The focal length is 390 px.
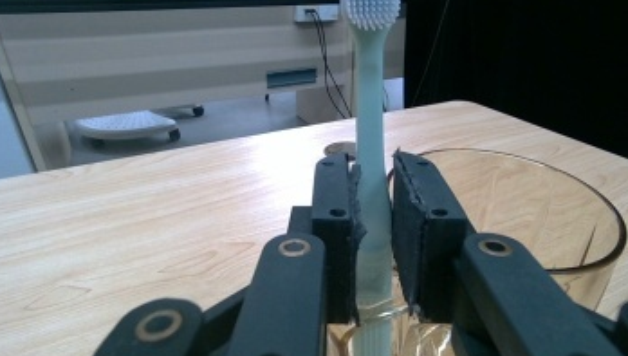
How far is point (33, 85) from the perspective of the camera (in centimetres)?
125.3

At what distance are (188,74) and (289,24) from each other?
1.380 feet

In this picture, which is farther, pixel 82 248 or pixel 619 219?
pixel 82 248

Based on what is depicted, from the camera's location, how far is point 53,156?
150.3 centimetres

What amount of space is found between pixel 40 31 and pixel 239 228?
1276 millimetres

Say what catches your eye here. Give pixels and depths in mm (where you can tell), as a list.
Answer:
- toothbrush [370, 129]: 95 mm
- amber glass cup [527, 219]

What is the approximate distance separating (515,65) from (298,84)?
820 mm

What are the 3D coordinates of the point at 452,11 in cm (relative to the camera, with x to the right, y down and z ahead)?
(47.8, -57.5, 131.1)

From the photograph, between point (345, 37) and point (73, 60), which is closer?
point (73, 60)

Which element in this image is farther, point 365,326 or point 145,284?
point 145,284

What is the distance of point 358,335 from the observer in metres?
0.10

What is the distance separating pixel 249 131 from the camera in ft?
6.90

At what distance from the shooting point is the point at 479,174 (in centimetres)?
16.7

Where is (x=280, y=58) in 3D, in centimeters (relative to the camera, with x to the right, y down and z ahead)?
(-12.9, -46.7, 152.6)

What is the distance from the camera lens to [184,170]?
1.221ft

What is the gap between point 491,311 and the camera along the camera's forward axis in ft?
0.20

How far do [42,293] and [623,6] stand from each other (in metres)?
1.34

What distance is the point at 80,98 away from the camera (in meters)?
1.32
